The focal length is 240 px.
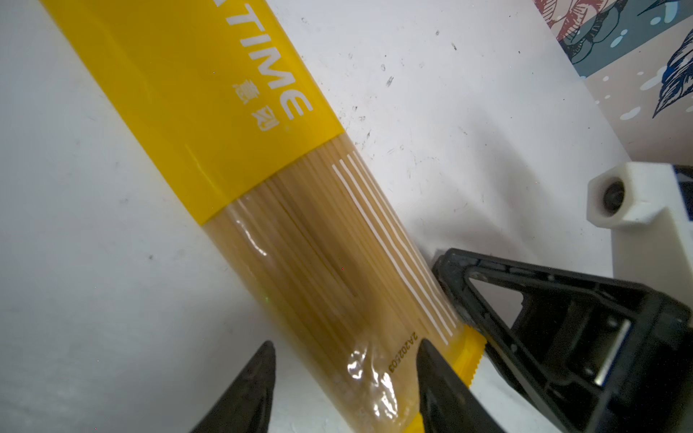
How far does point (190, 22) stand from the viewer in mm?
99

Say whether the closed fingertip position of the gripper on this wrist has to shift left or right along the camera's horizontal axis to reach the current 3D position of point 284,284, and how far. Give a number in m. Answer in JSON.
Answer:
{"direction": "left", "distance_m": 0.025}

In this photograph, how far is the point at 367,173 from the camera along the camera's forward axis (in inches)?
5.27

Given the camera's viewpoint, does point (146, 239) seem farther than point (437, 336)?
No

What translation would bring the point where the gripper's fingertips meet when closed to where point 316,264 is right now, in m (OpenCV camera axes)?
(-0.012, -0.028, 0.016)

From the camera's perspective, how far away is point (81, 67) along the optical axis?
10.0cm

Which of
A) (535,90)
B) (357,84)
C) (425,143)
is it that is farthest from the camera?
(535,90)

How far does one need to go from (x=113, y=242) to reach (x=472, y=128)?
0.265 metres

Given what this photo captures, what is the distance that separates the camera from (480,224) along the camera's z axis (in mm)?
208

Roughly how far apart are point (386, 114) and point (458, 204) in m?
0.091

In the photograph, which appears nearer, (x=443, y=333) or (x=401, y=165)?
(x=443, y=333)

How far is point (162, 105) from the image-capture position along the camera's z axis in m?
0.094

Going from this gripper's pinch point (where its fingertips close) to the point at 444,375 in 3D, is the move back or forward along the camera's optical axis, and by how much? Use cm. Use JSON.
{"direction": "back", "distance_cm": 2.1}

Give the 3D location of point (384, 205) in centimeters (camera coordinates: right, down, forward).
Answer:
(2.2, -0.3, 13.5)

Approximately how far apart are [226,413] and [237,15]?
0.139m

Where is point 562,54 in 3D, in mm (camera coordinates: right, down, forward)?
(363, -244, 403)

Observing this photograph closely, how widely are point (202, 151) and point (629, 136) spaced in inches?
29.54

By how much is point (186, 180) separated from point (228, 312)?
0.185ft

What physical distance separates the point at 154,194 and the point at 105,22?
60 millimetres

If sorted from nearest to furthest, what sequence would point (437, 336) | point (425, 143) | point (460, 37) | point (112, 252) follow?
point (112, 252)
point (437, 336)
point (425, 143)
point (460, 37)

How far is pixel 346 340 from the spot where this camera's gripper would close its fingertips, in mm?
20

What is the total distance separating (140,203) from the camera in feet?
0.330

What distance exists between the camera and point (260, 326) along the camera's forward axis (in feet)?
0.374

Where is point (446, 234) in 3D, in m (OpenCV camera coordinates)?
(0.077, 0.016, 0.185)

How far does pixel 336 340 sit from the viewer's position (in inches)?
4.41

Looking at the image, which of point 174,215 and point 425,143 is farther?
point 425,143

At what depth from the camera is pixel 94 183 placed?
9.5 centimetres
